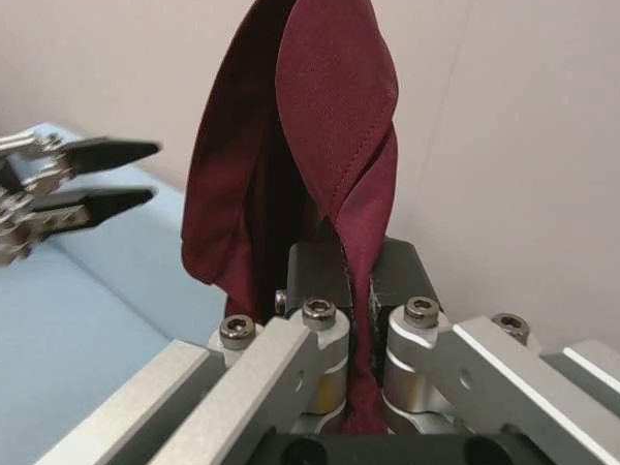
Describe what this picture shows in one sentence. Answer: A robot gripper seen from its wrist camera pinches a dark red piece of cloth, with another gripper at the left over a light blue surface and a plain pale wall behind.
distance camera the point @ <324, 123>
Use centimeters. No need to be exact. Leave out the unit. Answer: 16
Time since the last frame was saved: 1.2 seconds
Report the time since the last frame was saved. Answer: 1.2 seconds
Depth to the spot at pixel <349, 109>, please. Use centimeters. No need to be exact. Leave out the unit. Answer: 15
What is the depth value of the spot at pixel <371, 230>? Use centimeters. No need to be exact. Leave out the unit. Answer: 15
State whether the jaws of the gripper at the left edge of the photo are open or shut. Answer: Slightly open
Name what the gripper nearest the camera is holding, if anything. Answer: A dark red cloth
